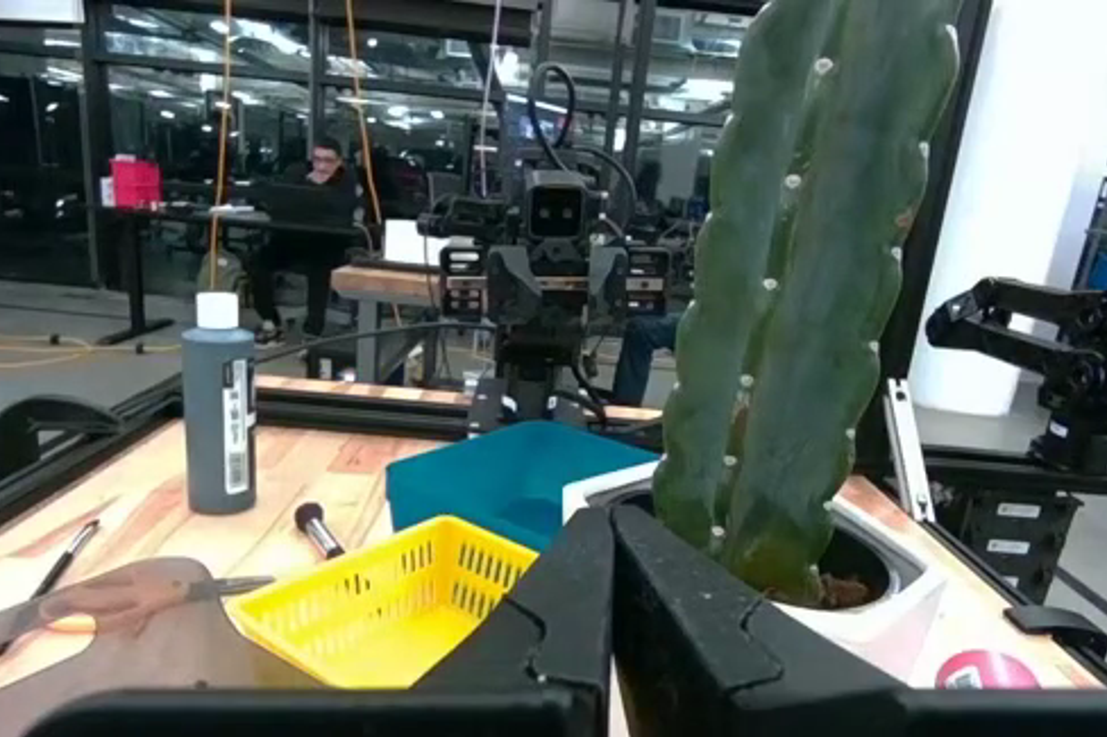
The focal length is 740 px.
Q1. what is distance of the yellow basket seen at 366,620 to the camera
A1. Somewhere near 41.1 centimetres.

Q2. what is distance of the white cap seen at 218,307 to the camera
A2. Somewhere near 53.4 centimetres.

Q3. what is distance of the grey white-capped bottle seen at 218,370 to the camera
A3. Somewhere near 53.3 centimetres.

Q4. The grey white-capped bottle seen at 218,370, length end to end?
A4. around 16.4 centimetres

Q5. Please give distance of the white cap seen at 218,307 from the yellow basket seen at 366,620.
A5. 26.9 centimetres or so.

